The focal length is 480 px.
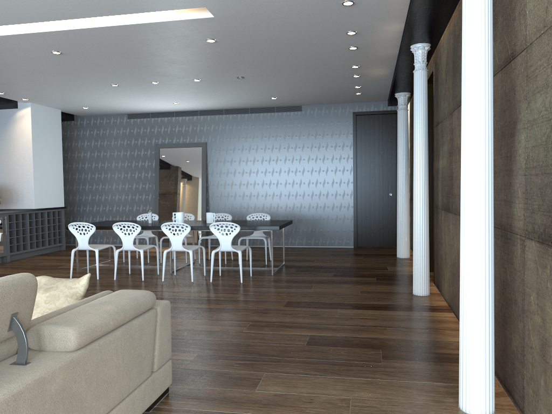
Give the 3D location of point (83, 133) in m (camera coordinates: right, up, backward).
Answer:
(-4.45, 1.70, -11.06)

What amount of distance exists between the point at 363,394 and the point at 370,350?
32.0 inches

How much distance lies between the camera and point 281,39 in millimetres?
5541

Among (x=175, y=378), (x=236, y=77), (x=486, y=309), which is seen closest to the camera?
(x=486, y=309)

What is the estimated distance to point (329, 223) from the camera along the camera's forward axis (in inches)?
396

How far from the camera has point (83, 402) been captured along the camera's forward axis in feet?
6.89

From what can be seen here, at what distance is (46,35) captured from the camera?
525 cm

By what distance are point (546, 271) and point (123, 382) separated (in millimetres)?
2148

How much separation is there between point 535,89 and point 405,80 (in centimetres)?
518

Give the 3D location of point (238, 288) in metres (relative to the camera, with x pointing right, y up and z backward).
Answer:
(-0.48, -1.04, -6.11)

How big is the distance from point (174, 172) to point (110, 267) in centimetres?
321

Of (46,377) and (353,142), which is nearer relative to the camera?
(46,377)

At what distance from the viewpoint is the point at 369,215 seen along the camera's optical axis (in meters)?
9.99

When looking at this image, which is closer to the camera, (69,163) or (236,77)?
(236,77)

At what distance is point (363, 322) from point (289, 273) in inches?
105

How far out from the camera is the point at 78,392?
6.77ft

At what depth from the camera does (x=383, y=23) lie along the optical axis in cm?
506

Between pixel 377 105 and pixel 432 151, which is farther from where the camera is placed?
pixel 377 105

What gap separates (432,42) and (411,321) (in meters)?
3.11

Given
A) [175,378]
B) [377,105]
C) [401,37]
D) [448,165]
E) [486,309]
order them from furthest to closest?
1. [377,105]
2. [401,37]
3. [448,165]
4. [175,378]
5. [486,309]

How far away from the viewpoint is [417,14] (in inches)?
177

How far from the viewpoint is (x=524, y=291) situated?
2.58 m

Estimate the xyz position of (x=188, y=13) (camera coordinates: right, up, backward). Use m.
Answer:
(-0.88, 1.95, -4.82)
